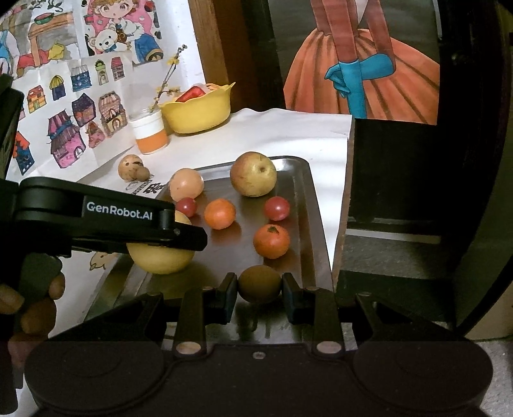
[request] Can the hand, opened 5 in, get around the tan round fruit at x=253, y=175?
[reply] yes
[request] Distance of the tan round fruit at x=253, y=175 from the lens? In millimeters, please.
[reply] The depth is 251 mm.
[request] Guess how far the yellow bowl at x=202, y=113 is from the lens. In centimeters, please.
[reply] It's 53 cm away.
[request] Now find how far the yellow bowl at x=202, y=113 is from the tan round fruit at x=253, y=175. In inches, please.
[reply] About 15 in, straight-line.
